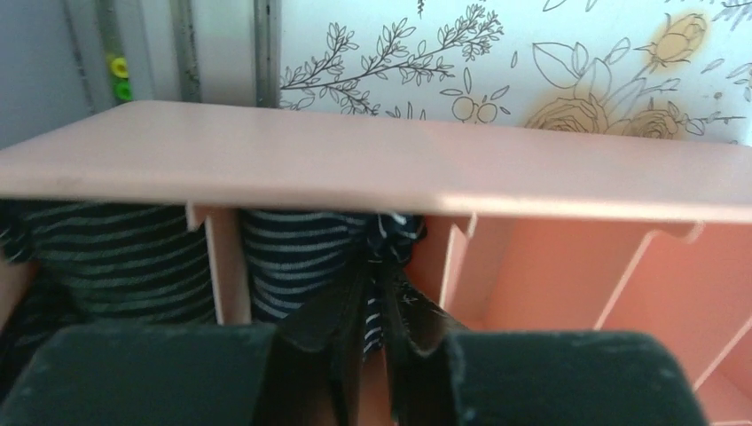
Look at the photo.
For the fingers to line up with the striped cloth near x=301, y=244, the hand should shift 0.021 metres left.
